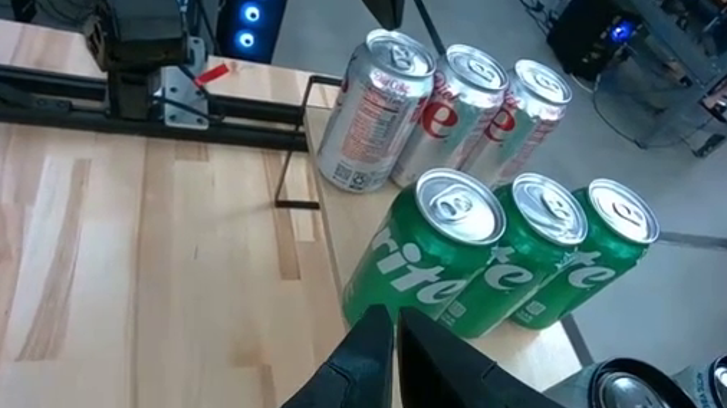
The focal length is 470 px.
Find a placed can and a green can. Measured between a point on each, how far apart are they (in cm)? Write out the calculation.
Placed can: at (471, 81), depth ≈ 34.6 cm
Green can: at (427, 253), depth ≈ 24.8 cm
Difference across the image ≈ 13.6 cm
Depth difference = 34.6 - 24.8 = 9.8 cm
Total distance = √(difference across the image² + depth difference²) = √(13.6² + 9.8²) = 16.8 cm
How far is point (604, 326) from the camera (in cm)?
181.1
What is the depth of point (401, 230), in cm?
25.5
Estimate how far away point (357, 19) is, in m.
2.57
